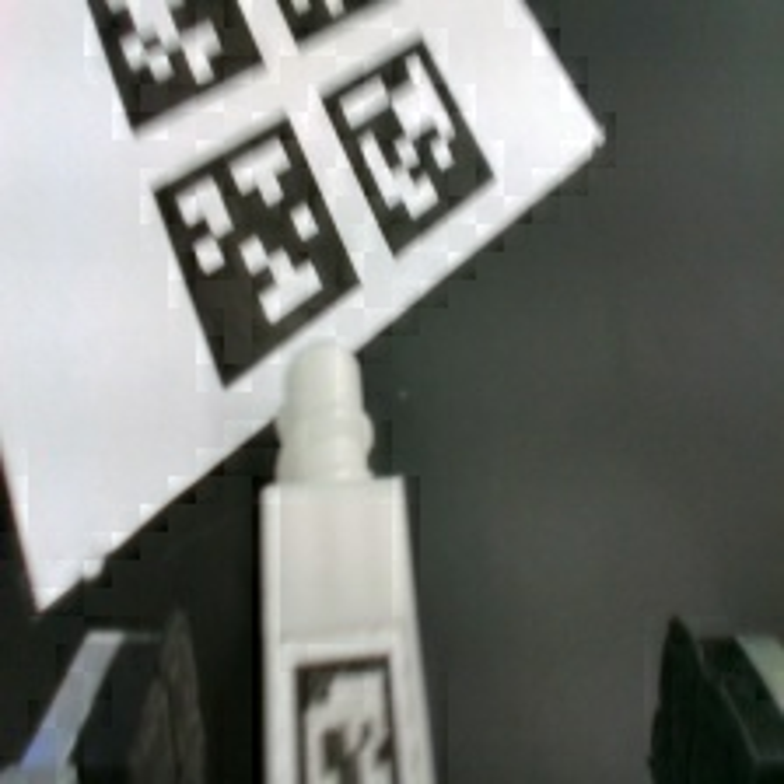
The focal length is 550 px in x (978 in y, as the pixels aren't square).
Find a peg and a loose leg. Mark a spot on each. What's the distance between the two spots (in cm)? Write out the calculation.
Peg: at (323, 414), depth ~ 13.0 cm
Loose leg: at (341, 596), depth ~ 11.2 cm
Offset across the image ~ 2.1 cm
Depth offset = 13.0 - 11.2 = 1.8 cm
Straight-line distance = sqrt(offset across the image**2 + depth offset**2) = sqrt(2.1**2 + 1.8**2) = 2.8 cm
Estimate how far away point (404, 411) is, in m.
0.164
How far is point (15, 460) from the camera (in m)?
0.139
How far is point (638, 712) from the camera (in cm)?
14.8
